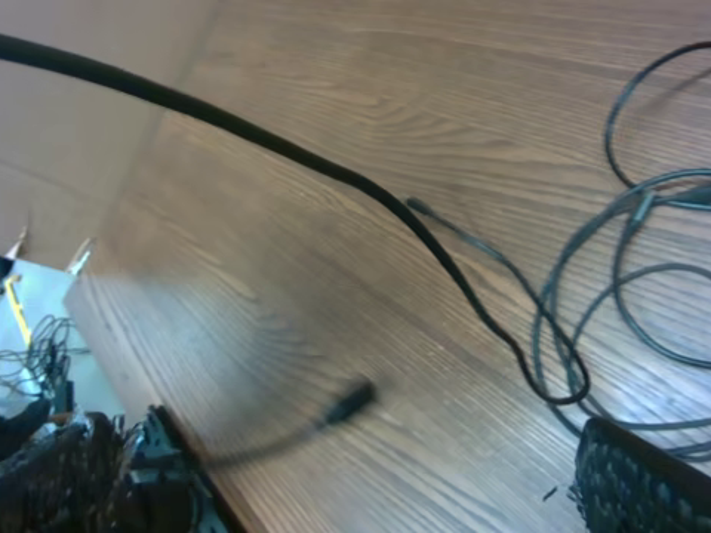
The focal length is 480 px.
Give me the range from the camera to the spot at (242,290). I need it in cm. 62.3 cm
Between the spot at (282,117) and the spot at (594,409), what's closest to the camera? The spot at (594,409)
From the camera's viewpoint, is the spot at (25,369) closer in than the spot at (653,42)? No
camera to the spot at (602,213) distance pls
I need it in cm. 39.3 cm
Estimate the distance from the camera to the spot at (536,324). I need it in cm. 40.1 cm
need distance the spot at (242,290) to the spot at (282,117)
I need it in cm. 25.2 cm
